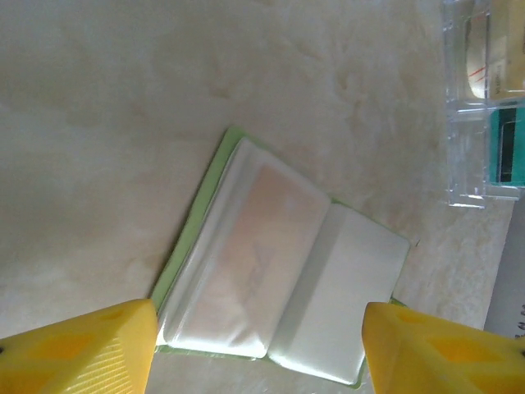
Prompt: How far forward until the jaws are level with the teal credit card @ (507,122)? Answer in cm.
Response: Roughly 22.9 cm ahead of the tips.

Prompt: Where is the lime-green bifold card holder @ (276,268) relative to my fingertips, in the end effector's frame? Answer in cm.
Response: It's 0.9 cm right, 3.9 cm down and 7.3 cm forward in the gripper's frame.

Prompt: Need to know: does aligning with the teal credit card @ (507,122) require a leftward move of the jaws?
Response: Nope

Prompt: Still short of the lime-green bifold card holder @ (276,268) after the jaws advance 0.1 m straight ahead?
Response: Nope

